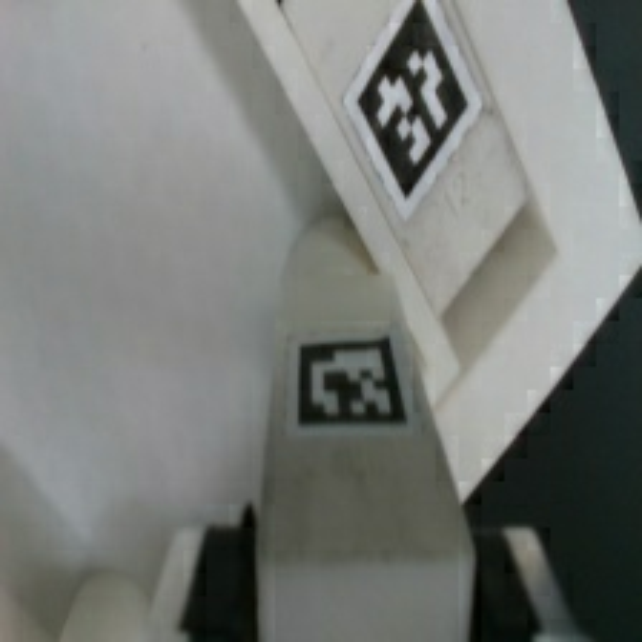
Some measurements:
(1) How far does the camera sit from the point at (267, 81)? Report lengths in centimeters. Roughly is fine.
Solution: 13
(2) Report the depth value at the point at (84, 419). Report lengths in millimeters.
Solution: 158
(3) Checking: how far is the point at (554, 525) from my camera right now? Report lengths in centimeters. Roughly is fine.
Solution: 18
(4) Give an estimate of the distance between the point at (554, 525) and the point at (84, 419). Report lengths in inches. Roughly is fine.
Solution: 7
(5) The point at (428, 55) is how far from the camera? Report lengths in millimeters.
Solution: 110
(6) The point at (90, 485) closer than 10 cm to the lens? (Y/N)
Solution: N
